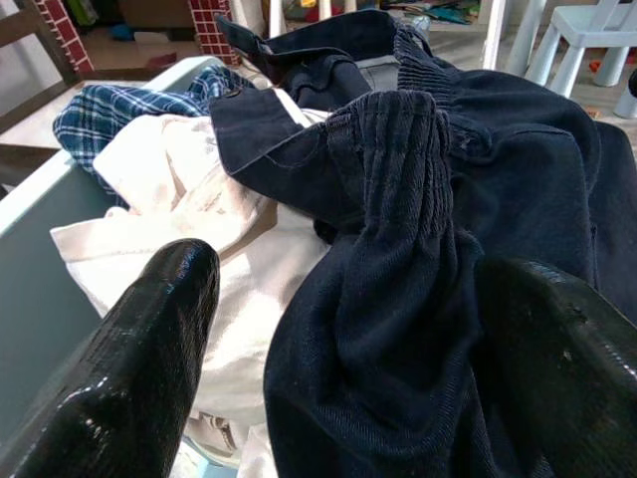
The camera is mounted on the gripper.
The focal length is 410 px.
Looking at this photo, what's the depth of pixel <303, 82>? 24.3 centimeters.
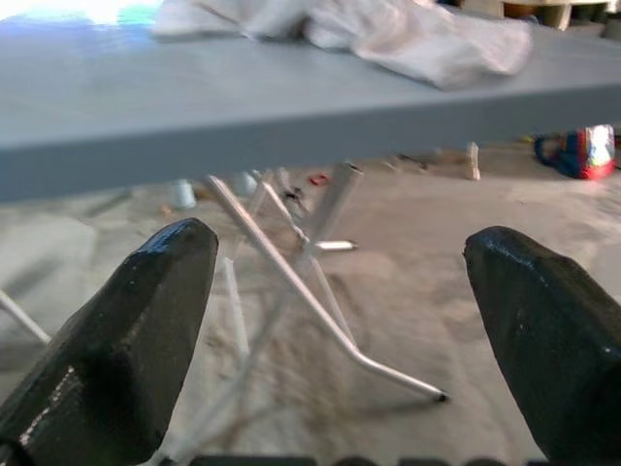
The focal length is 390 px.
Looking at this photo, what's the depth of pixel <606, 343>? 5.8 centimeters.
